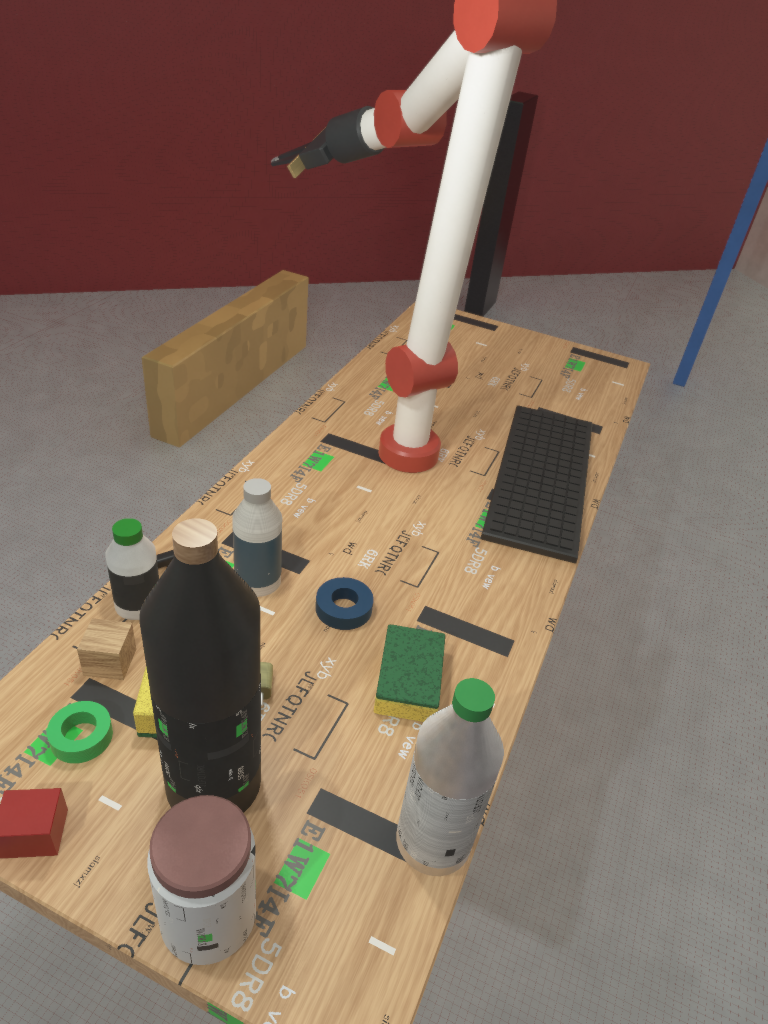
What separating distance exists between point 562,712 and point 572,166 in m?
2.537

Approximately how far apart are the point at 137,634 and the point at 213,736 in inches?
11.16

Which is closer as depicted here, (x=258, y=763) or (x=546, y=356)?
(x=258, y=763)

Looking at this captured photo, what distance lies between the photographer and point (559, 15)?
281.4 centimetres

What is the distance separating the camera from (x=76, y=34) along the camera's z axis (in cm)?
238.6

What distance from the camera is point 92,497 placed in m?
1.968

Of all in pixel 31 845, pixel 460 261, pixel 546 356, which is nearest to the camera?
pixel 31 845

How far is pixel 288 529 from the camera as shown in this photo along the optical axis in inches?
39.23

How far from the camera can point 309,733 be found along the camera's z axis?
2.492ft

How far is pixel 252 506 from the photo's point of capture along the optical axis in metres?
0.828

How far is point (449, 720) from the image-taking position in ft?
1.859

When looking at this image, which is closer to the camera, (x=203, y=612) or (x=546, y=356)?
(x=203, y=612)

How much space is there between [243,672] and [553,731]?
1.131 meters

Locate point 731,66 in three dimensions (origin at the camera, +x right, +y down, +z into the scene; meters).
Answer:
(1.459, -1.871, 3.160)

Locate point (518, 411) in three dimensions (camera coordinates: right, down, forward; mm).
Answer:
(226, -169, 1266)

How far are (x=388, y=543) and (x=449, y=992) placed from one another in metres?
0.721

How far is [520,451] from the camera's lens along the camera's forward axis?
3.828 feet
